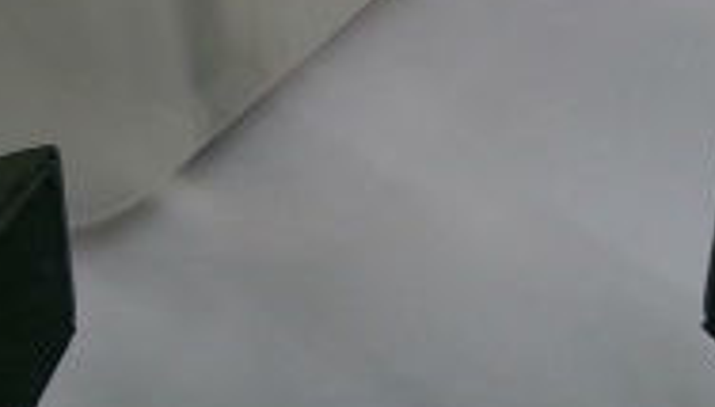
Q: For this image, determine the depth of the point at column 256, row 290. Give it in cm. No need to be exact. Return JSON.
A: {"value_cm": 14}
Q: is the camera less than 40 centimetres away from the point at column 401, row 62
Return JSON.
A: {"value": true}
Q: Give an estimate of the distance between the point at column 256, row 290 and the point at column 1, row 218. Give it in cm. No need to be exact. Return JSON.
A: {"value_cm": 7}
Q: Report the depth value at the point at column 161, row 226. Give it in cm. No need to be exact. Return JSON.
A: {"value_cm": 14}
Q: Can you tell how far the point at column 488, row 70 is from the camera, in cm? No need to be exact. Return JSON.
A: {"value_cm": 17}
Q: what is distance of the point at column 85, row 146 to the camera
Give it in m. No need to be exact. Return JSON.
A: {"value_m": 0.12}
